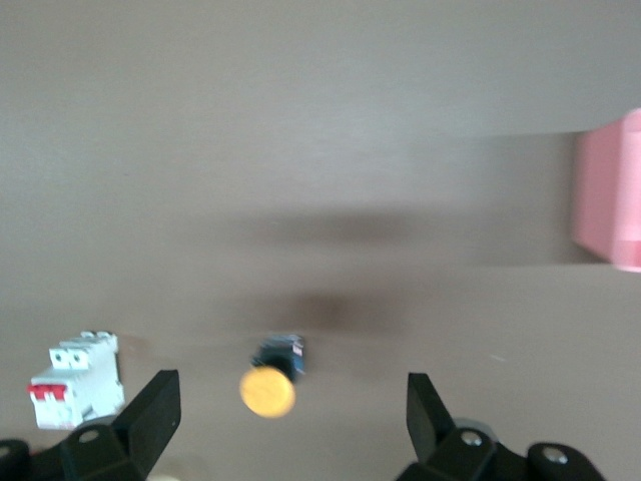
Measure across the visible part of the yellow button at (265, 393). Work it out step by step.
Real size ≈ 3.8 cm
Edge pixels: (250, 409), (284, 375)
Apparent size = √((284 - 250)² + (409 - 375)²) = 48 px
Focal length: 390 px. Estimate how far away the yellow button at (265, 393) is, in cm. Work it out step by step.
Depth = focal length · real size / apparent size = 390 · 3.8 / 48 = 30.9 cm
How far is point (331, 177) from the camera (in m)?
0.34
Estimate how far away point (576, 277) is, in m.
0.33
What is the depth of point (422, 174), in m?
0.33
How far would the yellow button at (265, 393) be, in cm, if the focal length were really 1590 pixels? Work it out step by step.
Depth = focal length · real size / apparent size = 1590 · 3.8 / 48 = 125.9 cm
